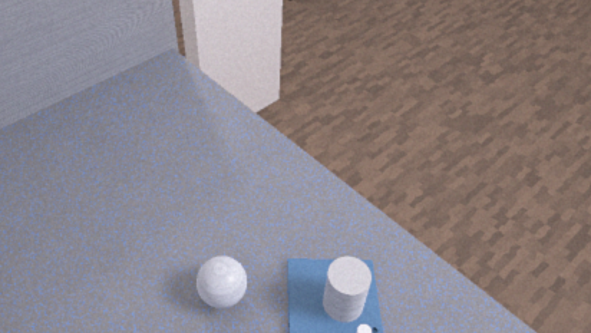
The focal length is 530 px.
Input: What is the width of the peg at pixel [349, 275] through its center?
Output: 4.5 centimetres
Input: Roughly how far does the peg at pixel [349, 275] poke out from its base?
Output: 6.2 centimetres
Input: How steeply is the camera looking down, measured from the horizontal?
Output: 48 deg
